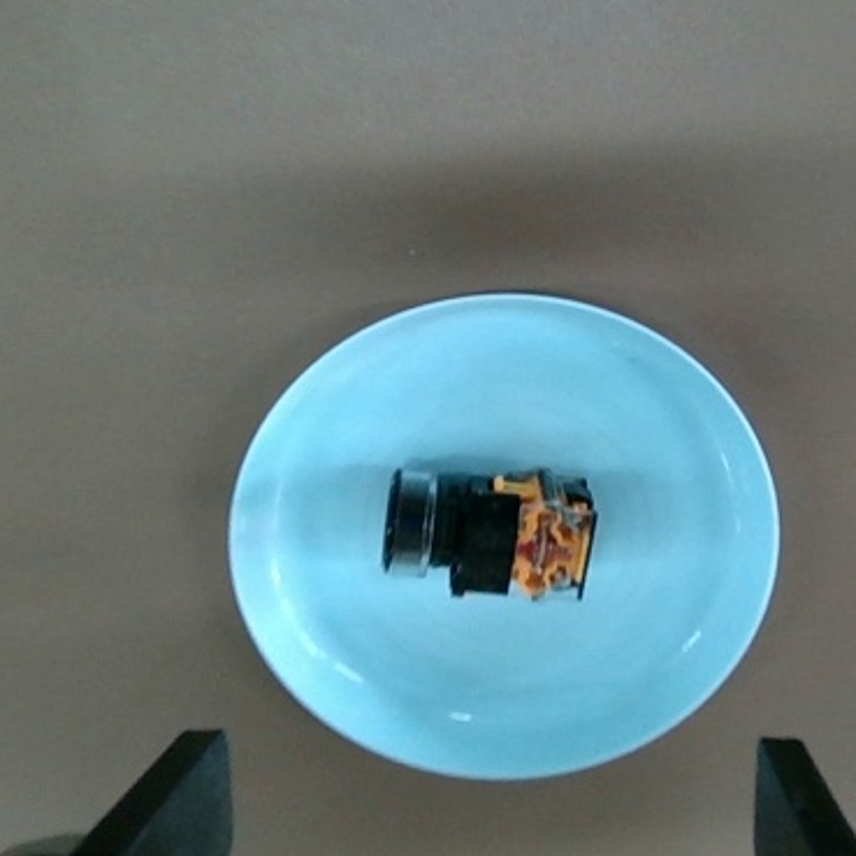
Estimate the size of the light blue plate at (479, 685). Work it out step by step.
Real size ~ 18.5 cm
Opposite edges: (230, 537), (778, 537)
Size in pixels = 778 - 230 = 548 px
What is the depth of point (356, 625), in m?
0.33
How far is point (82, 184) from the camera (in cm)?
26.9
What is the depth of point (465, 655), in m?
0.34
